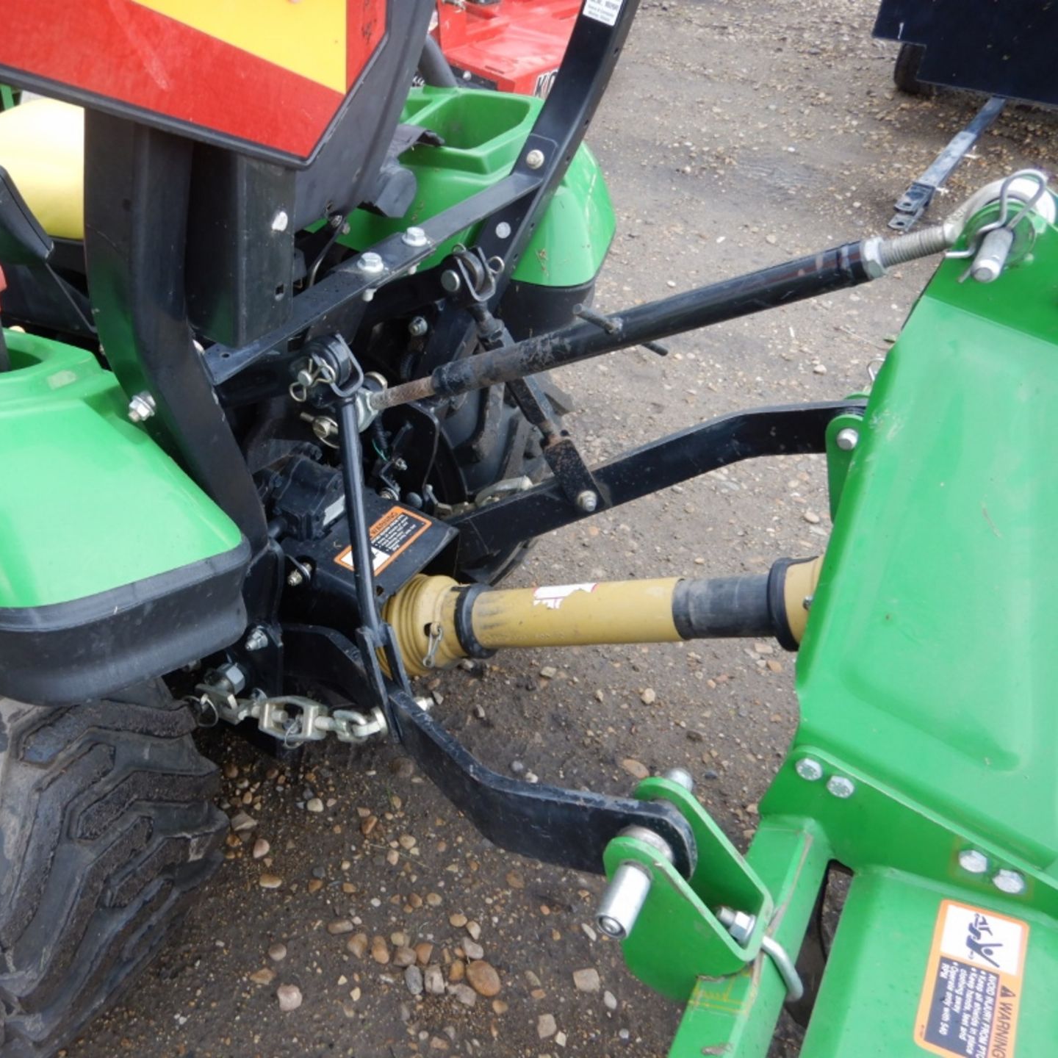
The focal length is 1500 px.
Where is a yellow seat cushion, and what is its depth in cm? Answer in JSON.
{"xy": [20, 154], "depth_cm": 142.5}
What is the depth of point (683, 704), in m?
1.971
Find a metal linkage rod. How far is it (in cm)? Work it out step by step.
Pixel: (674, 315)
Edges: (374, 404), (950, 234)
Size in the image = sqrt((950 - 374)^2 + (404 - 234)^2) = 601 px
Real size ≈ 48.4 cm
Depth = focal length * real size / size in the image = 1500 * 48.4 / 601 = 120.8 cm
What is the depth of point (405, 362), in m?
1.665
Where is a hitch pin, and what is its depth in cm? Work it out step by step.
Pixel: (635, 875)
Edges: (608, 935), (683, 768)
Size in the image = sqrt((683 - 608)^2 + (935 - 768)^2) = 183 px
Real size ≈ 13.0 cm
Depth = focal length * real size / size in the image = 1500 * 13.0 / 183 = 106.6 cm
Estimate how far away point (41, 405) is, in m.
1.086
